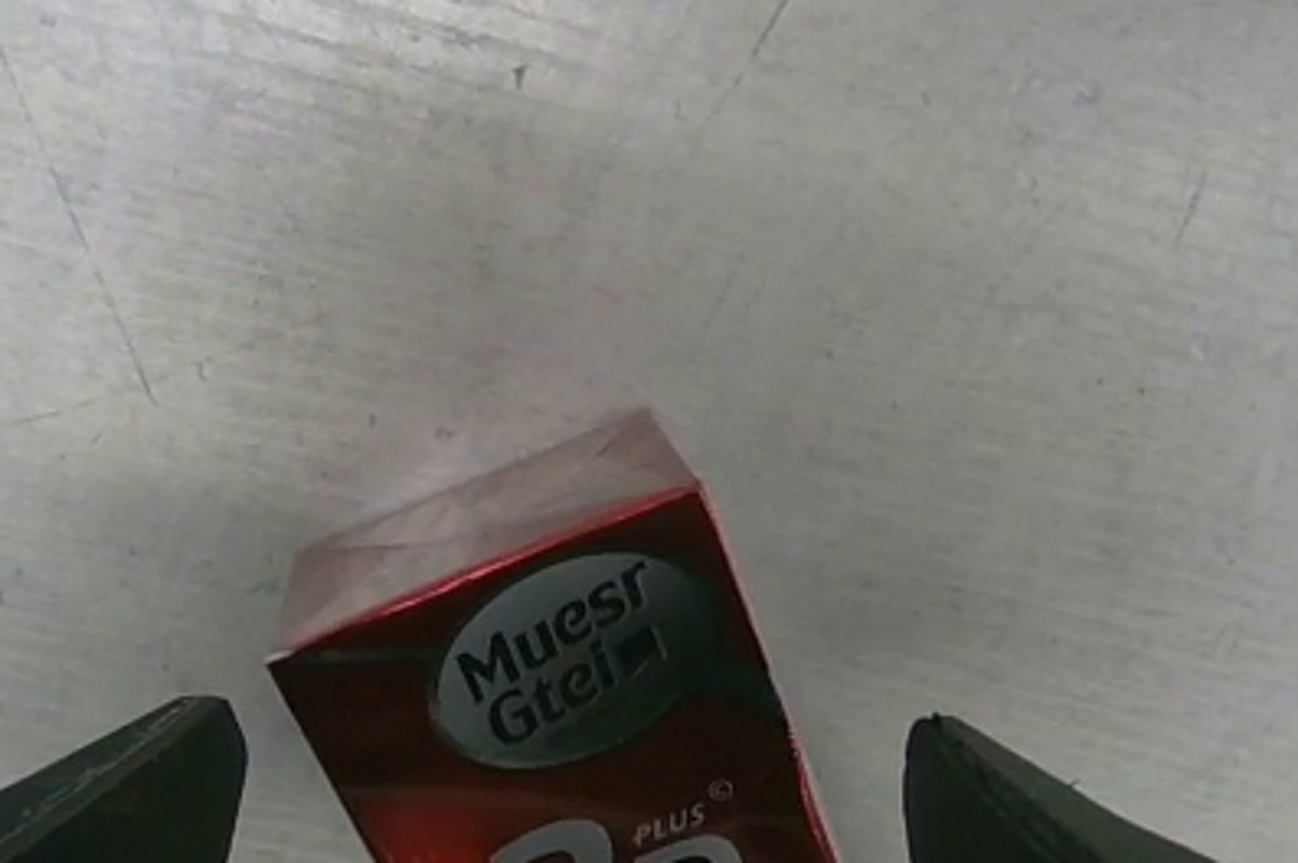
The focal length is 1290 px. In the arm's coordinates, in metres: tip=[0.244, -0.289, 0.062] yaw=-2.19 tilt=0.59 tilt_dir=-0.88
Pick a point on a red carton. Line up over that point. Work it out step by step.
Red carton: at (524, 668)
Where the gripper would land: (556, 702)
Gap right in the image ≈ -0.003 m
Gap up in the image ≈ 0.005 m
Image right, in the arm's axes = (cos(yaw), sin(yaw)) = (cos(-2.19), sin(-2.19)) = (-0.580, -0.814)
Image up, in the arm's axes = (-sin(yaw), cos(yaw)) = (0.814, -0.580)
Move = gap right × image right + gap up × image up = -0.003 × (-0.580, -0.814) + 0.005 × (0.814, -0.580) = (0.006, 0.000) m
Goal = tip + move = (0.244, -0.289) + (0.006, 0.000) = (0.250, -0.289) m
Length of the move = √(0.006² + 0.000²) = 0.006 m
Already lined up (within 0.02 m)? 0.006 < 0.02, so yes
